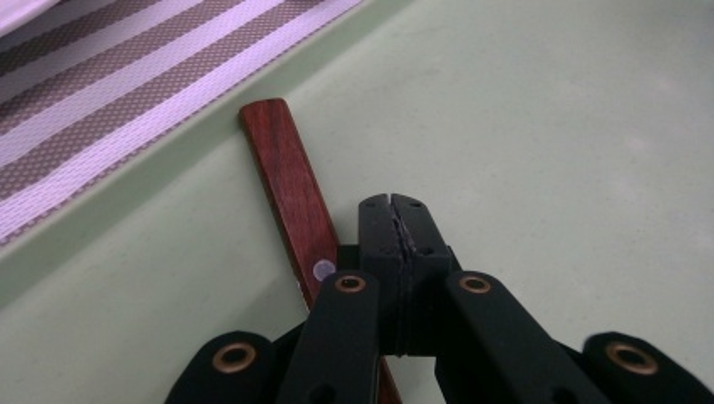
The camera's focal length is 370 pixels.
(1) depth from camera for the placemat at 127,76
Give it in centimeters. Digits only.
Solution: 13.6
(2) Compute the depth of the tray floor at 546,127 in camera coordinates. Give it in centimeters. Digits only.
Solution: 14.9
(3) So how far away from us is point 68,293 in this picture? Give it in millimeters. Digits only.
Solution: 99
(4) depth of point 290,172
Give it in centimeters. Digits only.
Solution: 11.7
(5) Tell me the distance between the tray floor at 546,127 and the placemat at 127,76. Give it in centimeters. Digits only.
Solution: 16.5
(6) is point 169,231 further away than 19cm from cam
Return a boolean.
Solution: False
